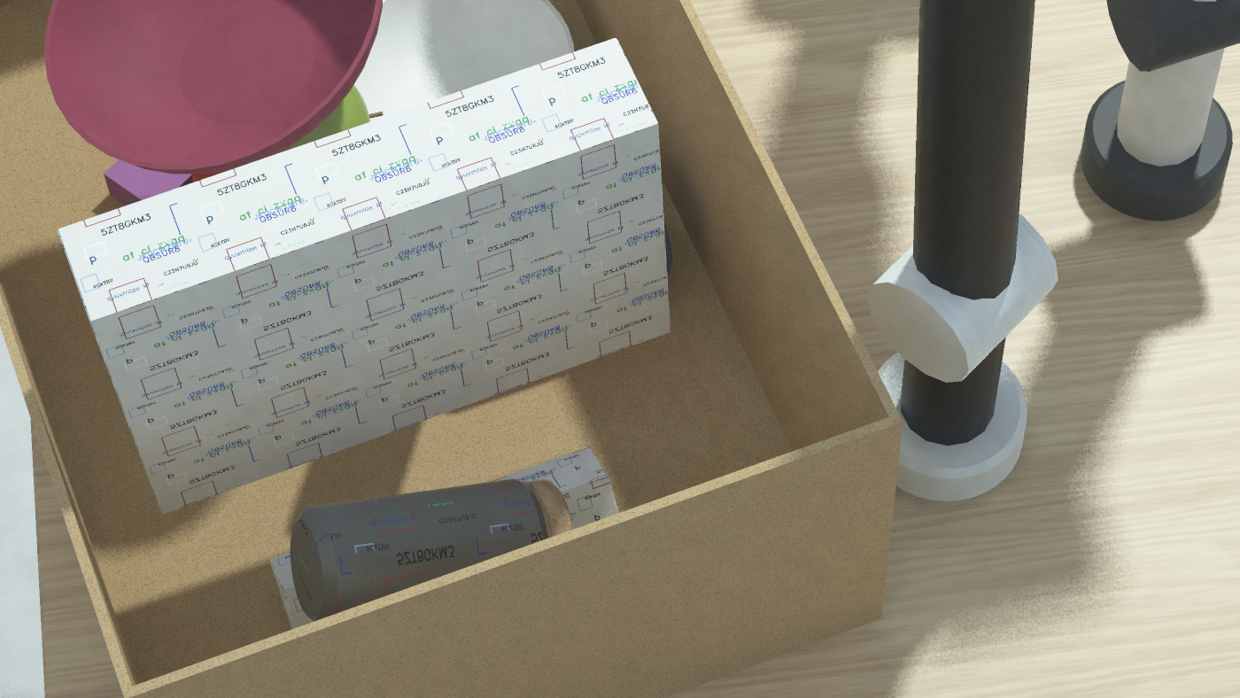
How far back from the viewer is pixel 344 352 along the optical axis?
5.139ft

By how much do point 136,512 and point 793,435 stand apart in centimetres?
37.5

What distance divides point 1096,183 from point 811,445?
0.402 metres

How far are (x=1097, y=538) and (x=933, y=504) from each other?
0.093 meters

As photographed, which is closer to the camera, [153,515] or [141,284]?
[141,284]

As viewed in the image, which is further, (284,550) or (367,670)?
(284,550)

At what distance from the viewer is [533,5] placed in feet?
6.194

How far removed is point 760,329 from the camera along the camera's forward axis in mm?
1736

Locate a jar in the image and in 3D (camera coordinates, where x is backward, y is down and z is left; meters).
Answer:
(414, 539), at (-1.594, 0.098, 0.106)

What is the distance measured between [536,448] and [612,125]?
314 mm

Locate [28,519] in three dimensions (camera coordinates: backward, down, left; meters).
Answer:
(-2.606, 0.144, 0.499)

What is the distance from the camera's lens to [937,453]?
1.722 metres

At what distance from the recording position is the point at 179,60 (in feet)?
5.670

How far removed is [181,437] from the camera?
157.3 cm

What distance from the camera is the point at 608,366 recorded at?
5.883ft

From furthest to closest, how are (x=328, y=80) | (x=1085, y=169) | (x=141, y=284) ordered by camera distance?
1. (x=1085, y=169)
2. (x=328, y=80)
3. (x=141, y=284)

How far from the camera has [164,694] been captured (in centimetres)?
146.4

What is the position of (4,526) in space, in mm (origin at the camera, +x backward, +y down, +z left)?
(-2603, 150, 519)
